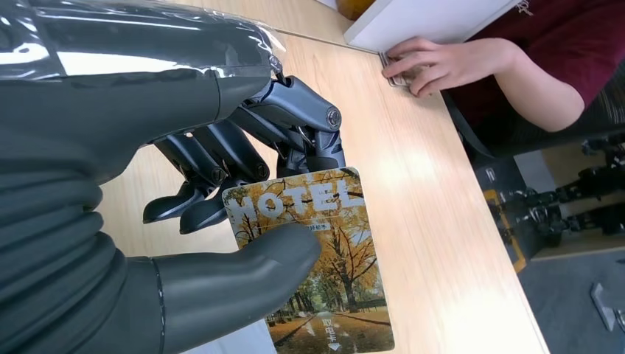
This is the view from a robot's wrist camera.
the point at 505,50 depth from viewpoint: 0.39 m
